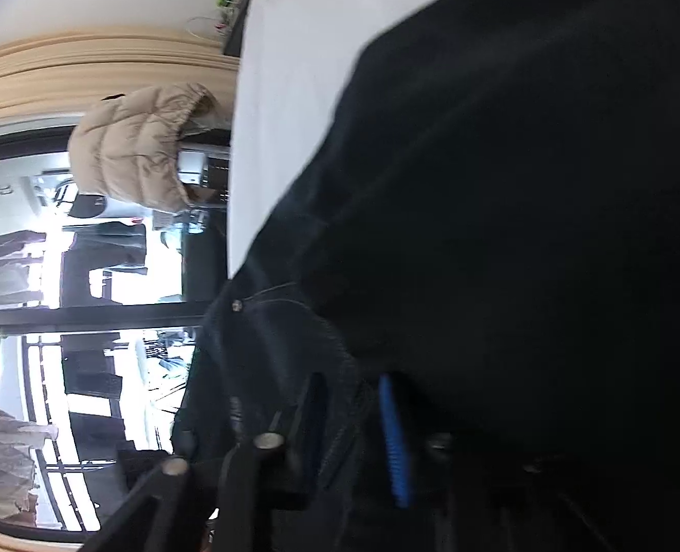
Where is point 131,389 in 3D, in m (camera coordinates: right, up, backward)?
(-1.624, -0.844, -1.950)

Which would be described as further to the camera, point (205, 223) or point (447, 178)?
point (205, 223)

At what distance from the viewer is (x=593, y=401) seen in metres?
0.074

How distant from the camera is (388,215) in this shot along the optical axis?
12.1 cm

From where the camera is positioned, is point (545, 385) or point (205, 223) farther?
point (205, 223)

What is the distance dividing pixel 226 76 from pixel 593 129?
1.810 meters

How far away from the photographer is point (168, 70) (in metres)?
1.218

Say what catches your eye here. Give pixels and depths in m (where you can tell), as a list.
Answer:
- beige puffer jacket (141, 149): 0.971 m
- pants (532, 200): 0.087 m
- window (43, 354)

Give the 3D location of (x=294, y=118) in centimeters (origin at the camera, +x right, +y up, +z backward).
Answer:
(-4.1, 14.0, -25.5)

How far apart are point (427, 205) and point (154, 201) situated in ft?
4.167

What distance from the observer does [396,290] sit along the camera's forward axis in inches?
5.01

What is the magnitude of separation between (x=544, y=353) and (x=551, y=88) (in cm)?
8.9

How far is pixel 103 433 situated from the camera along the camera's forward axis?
155.7 centimetres

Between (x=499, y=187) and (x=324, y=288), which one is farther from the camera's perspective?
(x=324, y=288)

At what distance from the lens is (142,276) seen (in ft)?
7.920

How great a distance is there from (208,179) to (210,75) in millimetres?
585

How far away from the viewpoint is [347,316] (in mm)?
143

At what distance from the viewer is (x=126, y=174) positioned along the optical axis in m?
0.978
